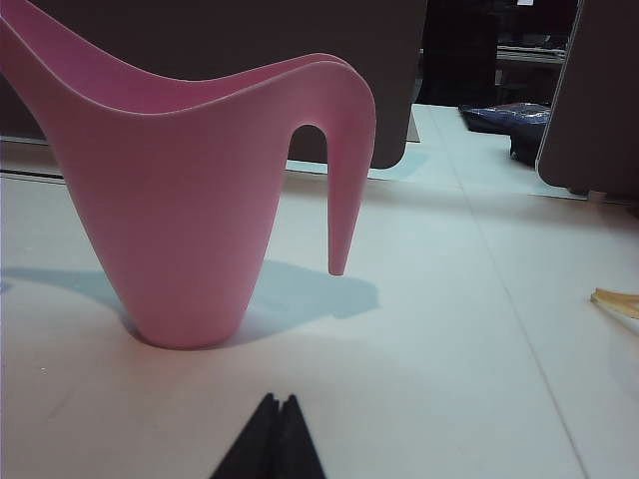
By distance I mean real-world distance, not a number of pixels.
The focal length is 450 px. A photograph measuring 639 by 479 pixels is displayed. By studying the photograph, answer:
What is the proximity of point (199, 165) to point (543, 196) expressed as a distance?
628 mm

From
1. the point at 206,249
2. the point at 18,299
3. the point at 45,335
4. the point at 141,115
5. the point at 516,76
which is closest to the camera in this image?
the point at 141,115

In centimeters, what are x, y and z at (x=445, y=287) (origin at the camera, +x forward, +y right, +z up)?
(45.8, 12.1, -5.0)

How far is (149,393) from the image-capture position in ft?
1.020

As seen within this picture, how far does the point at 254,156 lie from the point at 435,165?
61.9 cm

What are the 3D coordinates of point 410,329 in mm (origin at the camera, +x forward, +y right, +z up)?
(393, 74, -80)

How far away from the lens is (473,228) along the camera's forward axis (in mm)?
595

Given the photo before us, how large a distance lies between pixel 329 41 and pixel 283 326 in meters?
0.433

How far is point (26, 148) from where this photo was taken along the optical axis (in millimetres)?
747

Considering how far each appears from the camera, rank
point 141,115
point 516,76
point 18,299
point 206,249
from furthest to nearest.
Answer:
point 516,76 → point 18,299 → point 206,249 → point 141,115

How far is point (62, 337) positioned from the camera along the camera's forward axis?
0.354m

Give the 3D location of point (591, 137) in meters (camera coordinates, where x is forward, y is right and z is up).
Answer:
(0.655, 0.382, 0.145)

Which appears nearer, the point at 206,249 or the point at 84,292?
the point at 206,249

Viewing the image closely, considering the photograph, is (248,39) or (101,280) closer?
(101,280)

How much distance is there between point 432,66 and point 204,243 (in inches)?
106.83

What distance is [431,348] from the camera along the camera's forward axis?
0.373 m

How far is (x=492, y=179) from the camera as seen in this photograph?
782 millimetres

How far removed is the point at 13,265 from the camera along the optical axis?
0.436m

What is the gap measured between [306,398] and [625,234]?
0.526 m

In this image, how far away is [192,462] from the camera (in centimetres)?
26.7

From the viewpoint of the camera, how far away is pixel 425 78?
8.990 feet

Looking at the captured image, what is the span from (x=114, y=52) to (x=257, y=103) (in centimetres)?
53.8

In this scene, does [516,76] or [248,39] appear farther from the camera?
[516,76]
